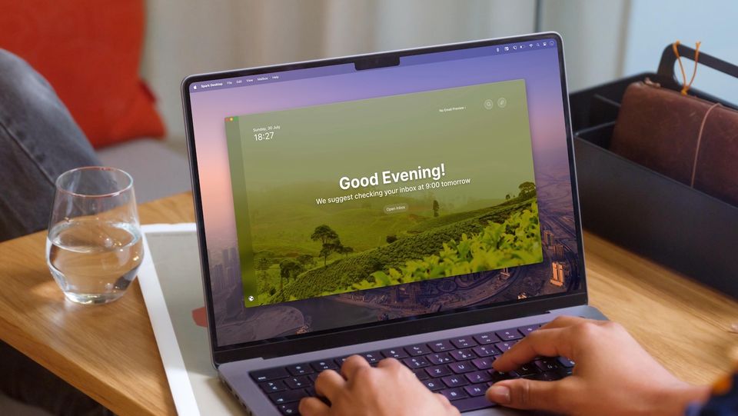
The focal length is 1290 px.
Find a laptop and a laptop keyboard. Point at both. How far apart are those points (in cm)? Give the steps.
Laptop: at (387, 214), depth ≈ 110.6 cm
Laptop keyboard: at (430, 368), depth ≈ 105.6 cm
Difference across the image ≈ 13.0 cm
Depth difference = 110.6 - 105.6 = 5.0 cm
Straight-line distance = √(difference across the image² + depth difference²) = √(13.0² + 5.0²) = 13.9 cm
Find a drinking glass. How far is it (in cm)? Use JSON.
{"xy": [94, 234], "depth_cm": 114.9}
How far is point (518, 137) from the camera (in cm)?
113.4
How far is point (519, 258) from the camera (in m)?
1.136
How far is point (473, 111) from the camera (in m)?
1.123
